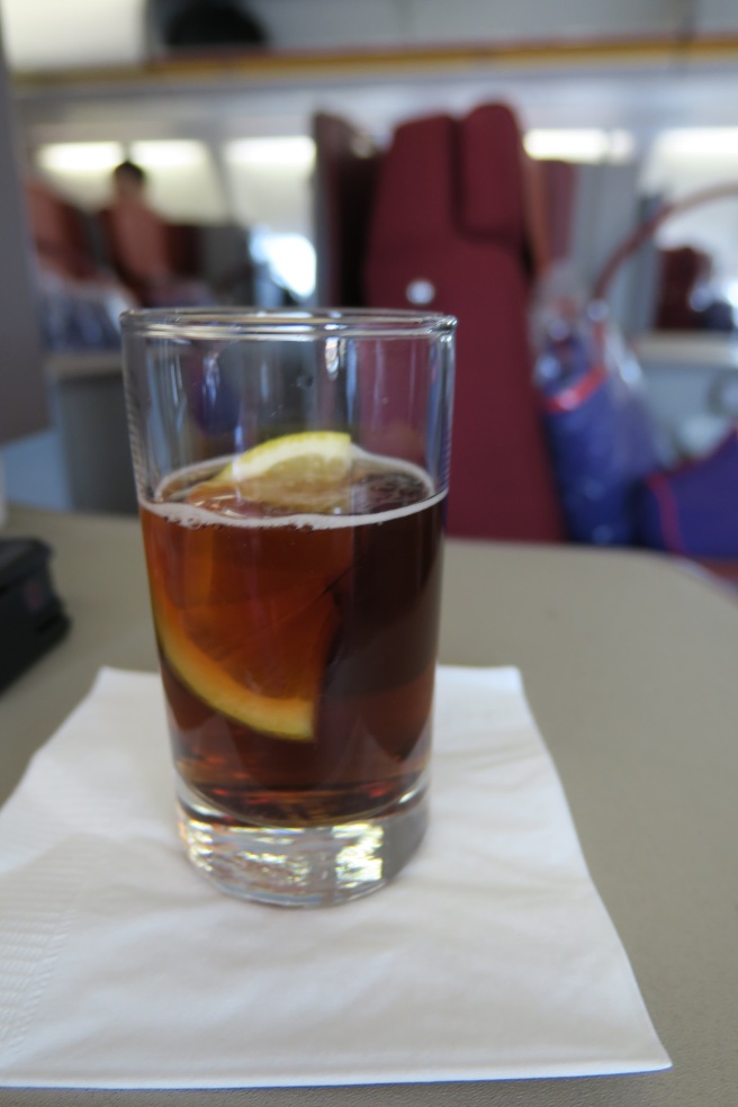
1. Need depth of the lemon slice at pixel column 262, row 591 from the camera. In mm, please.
173 mm
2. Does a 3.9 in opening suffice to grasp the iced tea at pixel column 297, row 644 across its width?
yes
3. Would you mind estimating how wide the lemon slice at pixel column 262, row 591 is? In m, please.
0.033 m
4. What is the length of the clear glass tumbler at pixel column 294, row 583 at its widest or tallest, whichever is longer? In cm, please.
11.2 cm
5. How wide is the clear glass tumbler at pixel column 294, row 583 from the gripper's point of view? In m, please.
0.055 m
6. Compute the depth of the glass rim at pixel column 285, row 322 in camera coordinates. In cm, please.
16.5 cm
